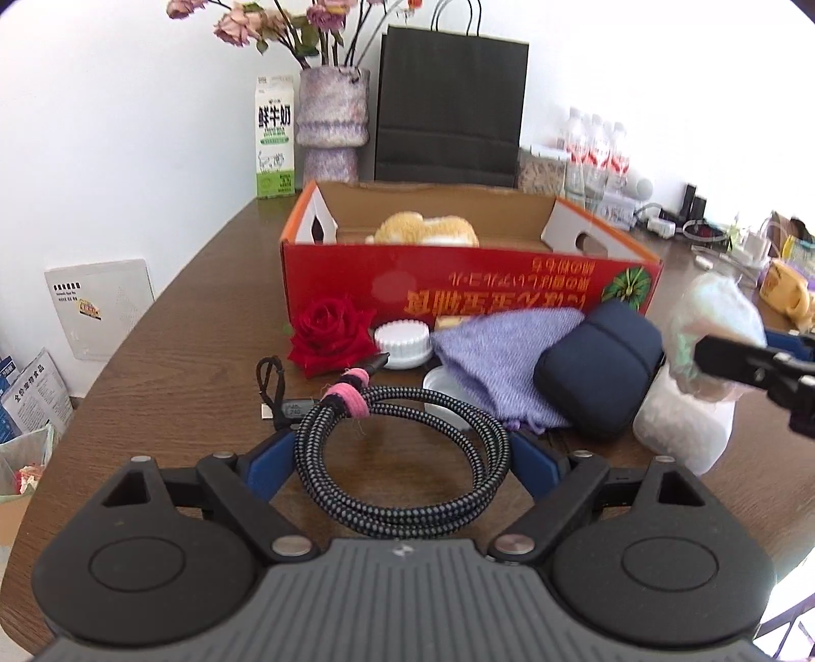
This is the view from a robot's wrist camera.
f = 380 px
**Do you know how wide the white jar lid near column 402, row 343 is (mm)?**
33 millimeters.

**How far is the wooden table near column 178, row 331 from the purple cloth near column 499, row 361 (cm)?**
25.0 centimeters.

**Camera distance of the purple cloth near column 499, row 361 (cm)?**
22.8 centimeters.

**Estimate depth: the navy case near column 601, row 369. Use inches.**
8.4 inches.

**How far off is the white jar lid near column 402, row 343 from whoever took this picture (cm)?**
24.2 centimeters.

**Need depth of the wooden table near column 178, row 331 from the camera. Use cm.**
27.5 centimeters.

